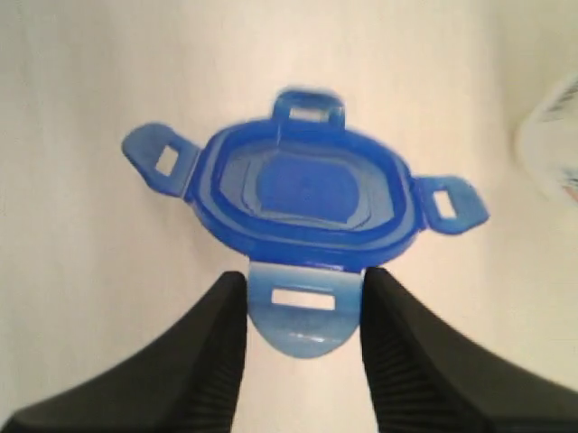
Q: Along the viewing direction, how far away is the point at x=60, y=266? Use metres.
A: approximately 0.207 m
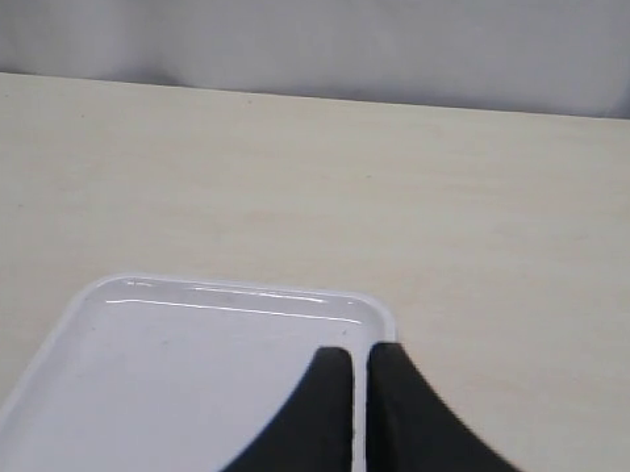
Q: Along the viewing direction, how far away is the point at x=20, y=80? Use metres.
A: approximately 0.692 m
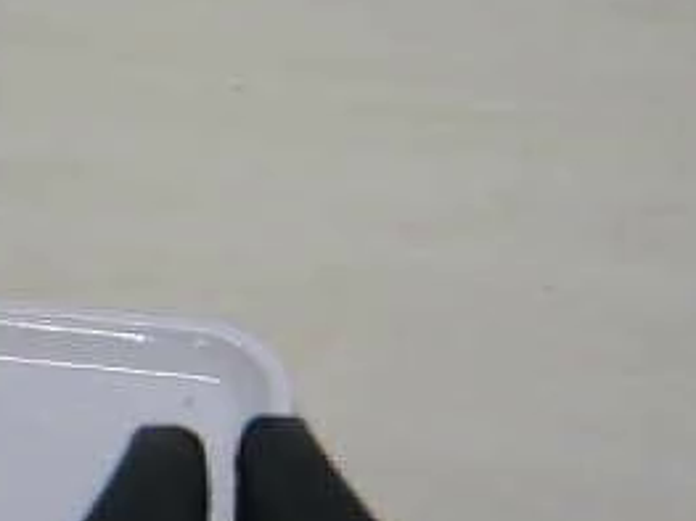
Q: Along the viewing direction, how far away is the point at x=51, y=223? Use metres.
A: approximately 0.459 m
